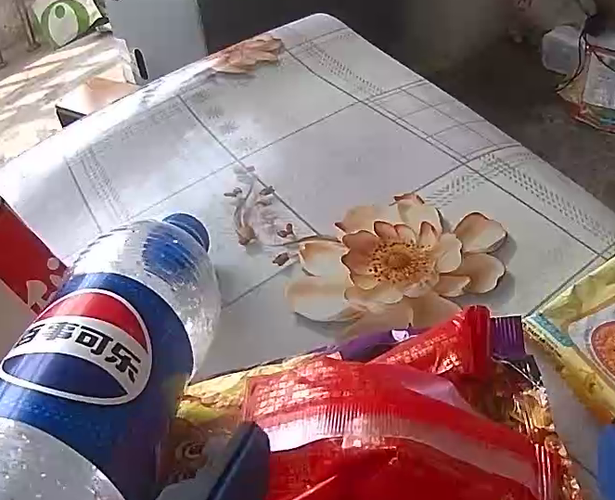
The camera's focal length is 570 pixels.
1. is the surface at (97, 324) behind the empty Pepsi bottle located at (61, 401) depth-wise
yes
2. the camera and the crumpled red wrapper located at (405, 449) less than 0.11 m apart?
no
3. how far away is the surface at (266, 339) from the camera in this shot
~0.260 m
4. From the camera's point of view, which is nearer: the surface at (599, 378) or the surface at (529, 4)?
the surface at (599, 378)
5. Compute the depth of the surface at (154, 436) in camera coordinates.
~0.151 m
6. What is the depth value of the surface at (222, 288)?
~0.286 m
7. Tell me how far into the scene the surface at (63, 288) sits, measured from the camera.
~0.186 m
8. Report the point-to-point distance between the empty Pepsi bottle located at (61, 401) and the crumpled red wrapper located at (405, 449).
~0.090 m
